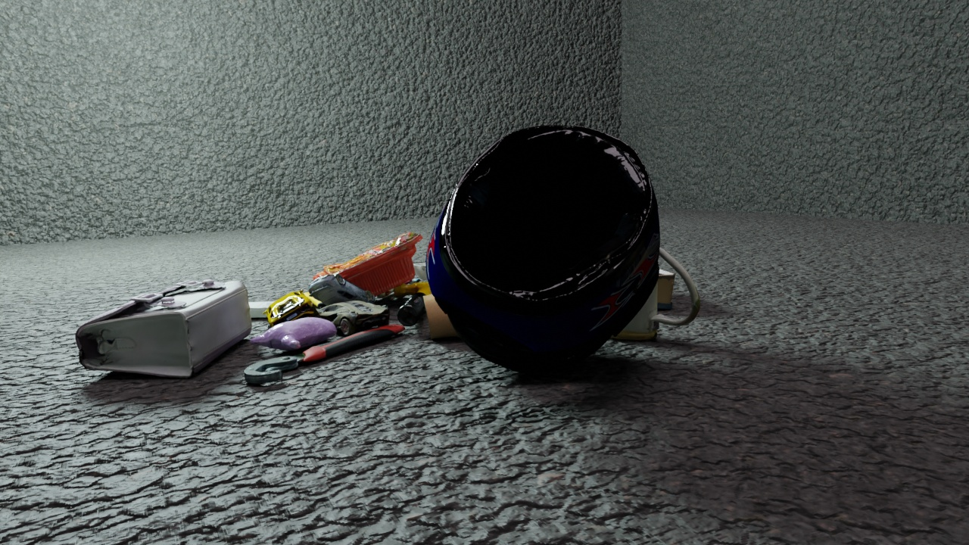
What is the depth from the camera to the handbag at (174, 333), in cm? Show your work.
Opposite edges: (80, 362), (249, 309)
Real size across the view ≈ 23.1 cm
Size in the image = √((249 - 80)² + (362 - 309)²) = 177 px
Focal length ≈ 690 px
Depth = focal length × real size / size in the image = 690 × 23.1 / 177 = 90.1 cm
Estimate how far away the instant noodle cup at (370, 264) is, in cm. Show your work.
Opposite edges: (315, 279), (421, 235)
Real size across the view ≈ 20.2 cm
Size in the image = √((421 - 315)² + (279 - 235)²) = 115 px
Depth = focal length × real size / size in the image = 690 × 20.2 / 115 = 121.2 cm
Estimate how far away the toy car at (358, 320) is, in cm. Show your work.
Opposite edges: (329, 320), (387, 307)
Real size across the view ≈ 8.9 cm
Size in the image = √((387 - 329)² + (320 - 307)²) = 59 px
Depth = focal length × real size / size in the image = 690 × 8.9 / 59 = 104.1 cm
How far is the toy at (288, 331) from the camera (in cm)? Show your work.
Opposite edges: (251, 342), (334, 324)
Real size across the view ≈ 11.3 cm
Size in the image = √((334 - 251)² + (342 - 324)²) = 85 px
Depth = focal length × real size / size in the image = 690 × 11.3 / 85 = 91.7 cm
